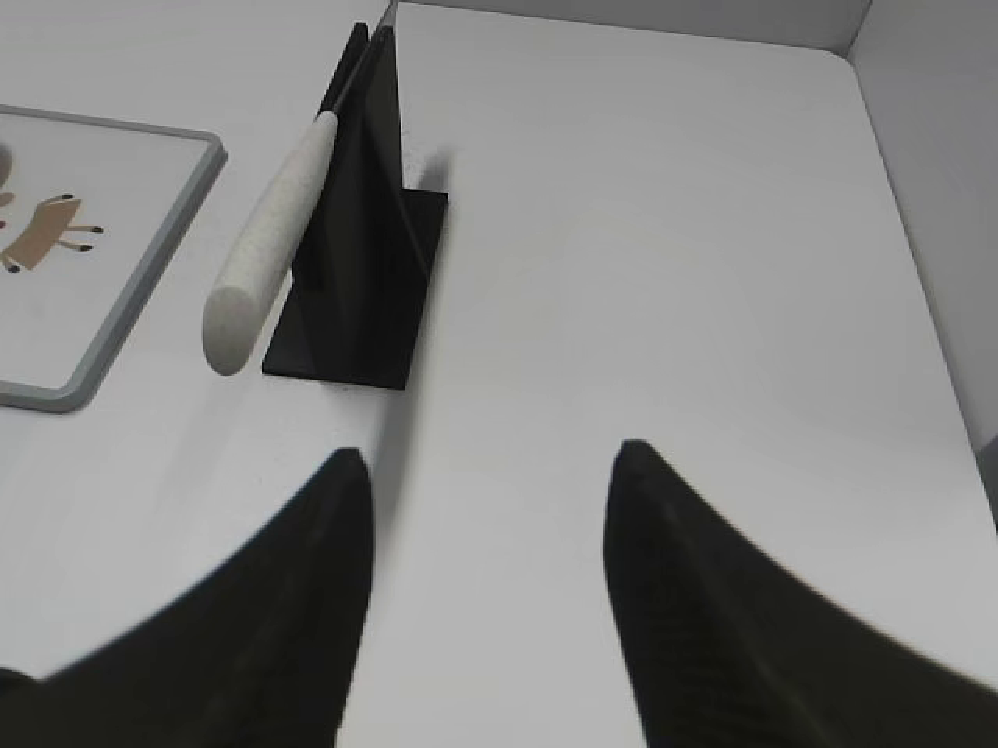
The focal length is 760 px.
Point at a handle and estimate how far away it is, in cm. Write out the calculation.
Position in the image: (251, 276)
Edges: (244, 228), (293, 250)
Span in the image = sqrt((293 - 244)^2 + (250 - 228)^2) = 54 px
True span ≈ 1.9 cm
Distance from the camera = focal length * true span / span in the image = 760 * 1.9 / 54 = 26.7 cm
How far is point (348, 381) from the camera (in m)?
0.42
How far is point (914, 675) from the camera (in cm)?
6.6
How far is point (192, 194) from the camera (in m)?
0.49
